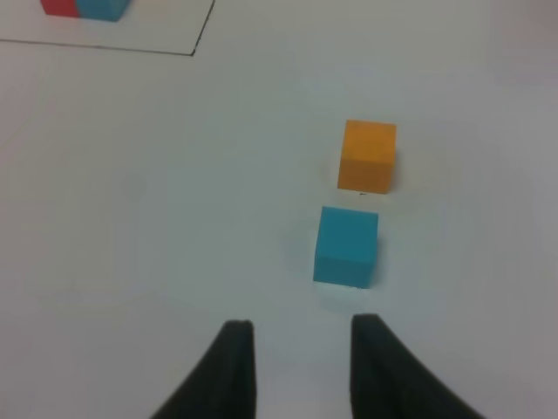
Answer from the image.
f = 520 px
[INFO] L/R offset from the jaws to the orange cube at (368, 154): right: 6.7 centimeters
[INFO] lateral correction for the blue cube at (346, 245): right
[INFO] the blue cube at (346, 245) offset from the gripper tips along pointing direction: 22.3 centimeters
